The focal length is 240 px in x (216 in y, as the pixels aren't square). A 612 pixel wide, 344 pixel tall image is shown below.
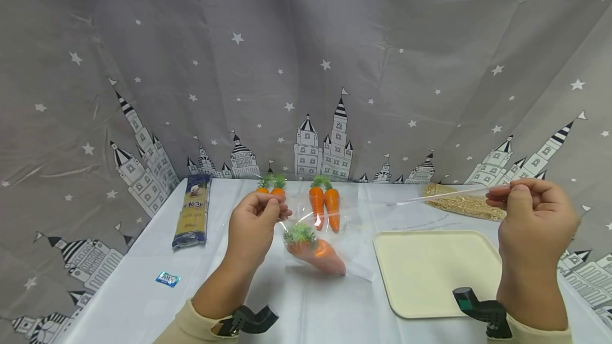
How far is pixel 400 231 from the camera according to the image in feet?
2.059

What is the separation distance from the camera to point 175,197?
712 mm

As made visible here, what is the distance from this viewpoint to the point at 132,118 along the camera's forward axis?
59.2 centimetres

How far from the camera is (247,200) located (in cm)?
38.3

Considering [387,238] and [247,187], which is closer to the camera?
[387,238]

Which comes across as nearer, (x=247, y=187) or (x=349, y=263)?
(x=349, y=263)

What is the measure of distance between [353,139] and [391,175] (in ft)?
0.675

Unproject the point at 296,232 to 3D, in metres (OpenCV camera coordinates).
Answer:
(-0.017, 0.118, 0.419)

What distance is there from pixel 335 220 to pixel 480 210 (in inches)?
16.15

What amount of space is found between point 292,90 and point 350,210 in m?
0.399

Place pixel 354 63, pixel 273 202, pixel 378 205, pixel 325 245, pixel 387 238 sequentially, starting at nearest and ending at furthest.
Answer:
pixel 273 202 < pixel 325 245 < pixel 354 63 < pixel 387 238 < pixel 378 205

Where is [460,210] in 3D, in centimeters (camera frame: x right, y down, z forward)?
(44.3, 12.3, 66.2)

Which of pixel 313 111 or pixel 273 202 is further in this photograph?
pixel 313 111

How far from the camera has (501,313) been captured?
30.7 centimetres

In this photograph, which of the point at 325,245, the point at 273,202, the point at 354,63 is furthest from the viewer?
the point at 354,63

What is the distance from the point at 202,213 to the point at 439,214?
658mm

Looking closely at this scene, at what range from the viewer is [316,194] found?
69.7cm

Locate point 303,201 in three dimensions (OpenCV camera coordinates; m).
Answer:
(-0.006, 0.096, 0.695)

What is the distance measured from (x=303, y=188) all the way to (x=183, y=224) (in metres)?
0.329

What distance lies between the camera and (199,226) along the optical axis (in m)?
0.604

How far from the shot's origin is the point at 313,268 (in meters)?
0.534

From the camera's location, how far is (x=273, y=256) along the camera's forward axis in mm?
558

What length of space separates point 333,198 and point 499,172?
0.529 metres
